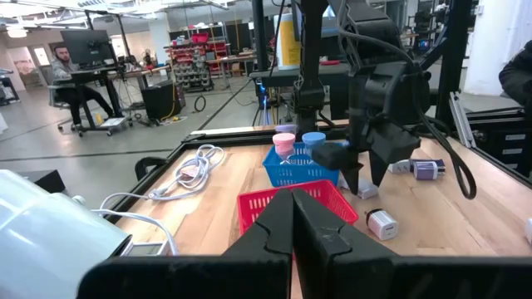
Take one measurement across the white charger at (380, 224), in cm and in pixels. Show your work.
Real size ≈ 3.3 cm
Edges: (373, 232), (389, 216)
Size in pixels = √((389 − 373)² + (232 − 216)²) = 23 px
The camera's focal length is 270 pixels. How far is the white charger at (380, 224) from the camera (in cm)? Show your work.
Depth = focal length × real size / size in pixels = 270 × 3.3 / 23 = 38.7 cm
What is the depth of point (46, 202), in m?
0.280
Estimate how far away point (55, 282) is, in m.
0.250
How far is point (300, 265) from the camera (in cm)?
8.7
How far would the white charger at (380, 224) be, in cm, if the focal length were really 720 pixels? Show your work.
Depth = focal length × real size / size in pixels = 720 × 3.3 / 23 = 103.3 cm
